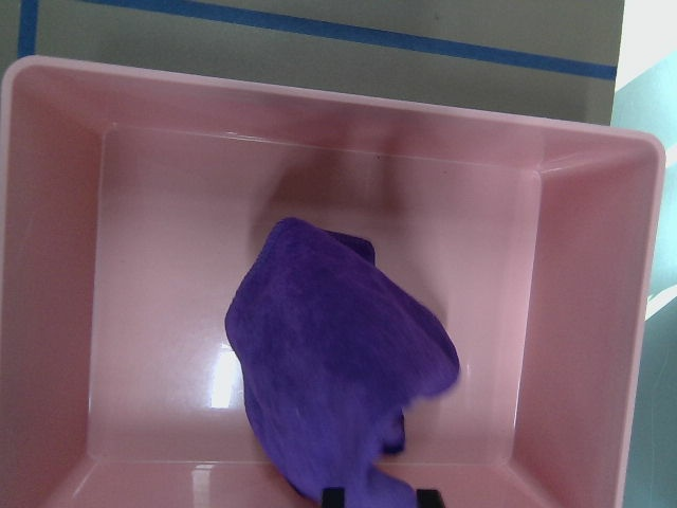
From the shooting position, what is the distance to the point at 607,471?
28.0 cm

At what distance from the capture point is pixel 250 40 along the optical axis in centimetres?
32.4

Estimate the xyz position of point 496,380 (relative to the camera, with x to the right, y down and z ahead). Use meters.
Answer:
(0.117, 0.095, 0.364)

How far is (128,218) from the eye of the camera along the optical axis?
31.5cm

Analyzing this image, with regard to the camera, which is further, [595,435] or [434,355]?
[595,435]

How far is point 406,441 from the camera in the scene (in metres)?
0.36

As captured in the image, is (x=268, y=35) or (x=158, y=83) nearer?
(x=158, y=83)

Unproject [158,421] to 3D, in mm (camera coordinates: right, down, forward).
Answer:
(-122, 114, 328)

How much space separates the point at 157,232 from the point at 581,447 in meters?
0.30

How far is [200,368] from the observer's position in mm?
330

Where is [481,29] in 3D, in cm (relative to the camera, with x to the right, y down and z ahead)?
(10.1, -15.8, 34.6)

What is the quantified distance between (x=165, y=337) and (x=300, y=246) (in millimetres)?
123

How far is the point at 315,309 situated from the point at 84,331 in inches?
6.46

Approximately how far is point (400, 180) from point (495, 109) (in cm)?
8.8

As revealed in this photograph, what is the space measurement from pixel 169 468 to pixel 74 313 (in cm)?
12.2

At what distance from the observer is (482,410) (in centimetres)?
36.4

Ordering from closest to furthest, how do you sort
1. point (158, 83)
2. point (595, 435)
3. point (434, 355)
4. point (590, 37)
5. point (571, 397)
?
point (158, 83)
point (434, 355)
point (595, 435)
point (571, 397)
point (590, 37)

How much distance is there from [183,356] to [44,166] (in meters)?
0.15

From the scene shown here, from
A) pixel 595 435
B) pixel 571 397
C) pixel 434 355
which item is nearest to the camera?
pixel 434 355

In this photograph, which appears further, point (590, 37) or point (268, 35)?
point (590, 37)

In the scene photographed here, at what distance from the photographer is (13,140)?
0.21 metres

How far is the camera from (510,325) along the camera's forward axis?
1.189 ft

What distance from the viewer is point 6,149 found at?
0.695 ft
